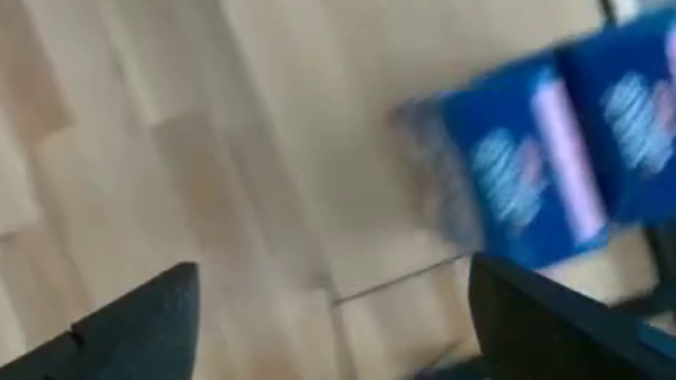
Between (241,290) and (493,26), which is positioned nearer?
(493,26)

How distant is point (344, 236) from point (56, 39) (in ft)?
0.729

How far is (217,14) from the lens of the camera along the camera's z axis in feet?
1.151

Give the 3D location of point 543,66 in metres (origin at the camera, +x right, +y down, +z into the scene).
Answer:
(0.070, -0.042, 0.200)

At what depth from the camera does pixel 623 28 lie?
0.664 ft

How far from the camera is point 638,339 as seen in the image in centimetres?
7.4

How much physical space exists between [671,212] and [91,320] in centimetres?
19.7

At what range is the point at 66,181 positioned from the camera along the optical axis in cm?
35.2

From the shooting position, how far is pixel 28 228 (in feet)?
1.156

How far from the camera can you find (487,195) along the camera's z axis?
0.202m

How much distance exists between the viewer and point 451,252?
12.89 inches

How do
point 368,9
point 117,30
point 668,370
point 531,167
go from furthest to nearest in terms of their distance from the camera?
point 117,30, point 368,9, point 531,167, point 668,370

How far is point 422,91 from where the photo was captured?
31.8cm

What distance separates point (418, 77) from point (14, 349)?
0.313 m

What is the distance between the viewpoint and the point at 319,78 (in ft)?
1.029

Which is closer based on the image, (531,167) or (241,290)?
(531,167)

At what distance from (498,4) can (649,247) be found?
0.194 meters

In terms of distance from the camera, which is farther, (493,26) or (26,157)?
(26,157)

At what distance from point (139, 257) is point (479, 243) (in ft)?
0.771

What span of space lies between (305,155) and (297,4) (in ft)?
0.274

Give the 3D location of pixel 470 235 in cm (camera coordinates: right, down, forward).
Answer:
(5.0, 1.7, 22.3)

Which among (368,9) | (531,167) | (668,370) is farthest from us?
(368,9)

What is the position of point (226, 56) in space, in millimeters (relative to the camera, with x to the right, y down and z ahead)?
(-72, -85, 354)
